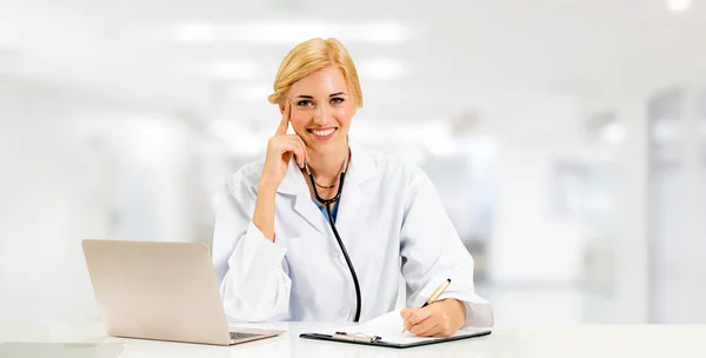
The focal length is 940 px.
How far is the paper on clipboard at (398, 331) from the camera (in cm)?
203.5
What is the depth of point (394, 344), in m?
1.916
